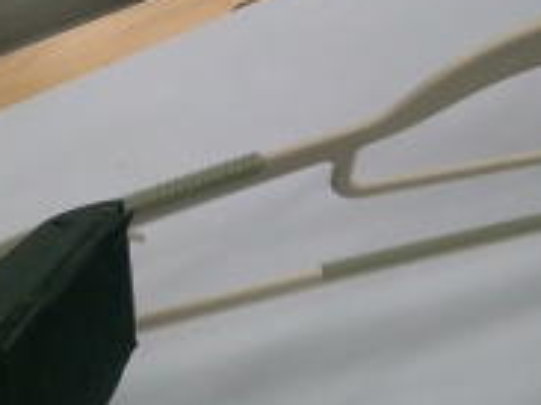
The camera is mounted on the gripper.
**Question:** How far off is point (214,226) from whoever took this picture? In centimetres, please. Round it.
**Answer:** 33

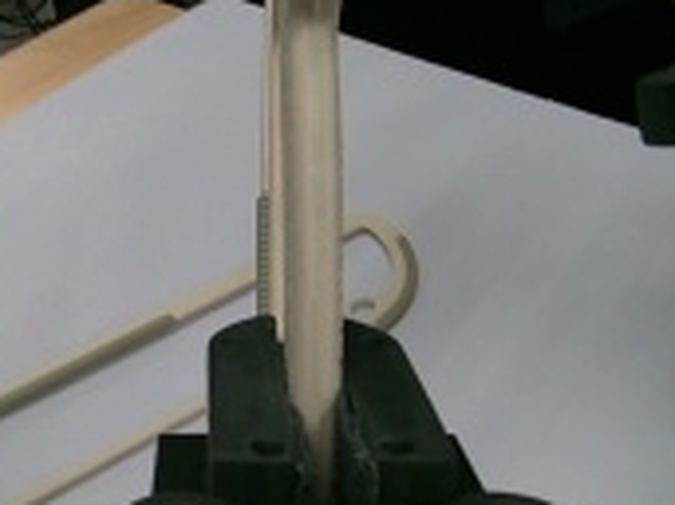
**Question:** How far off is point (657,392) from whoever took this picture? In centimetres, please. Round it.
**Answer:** 40

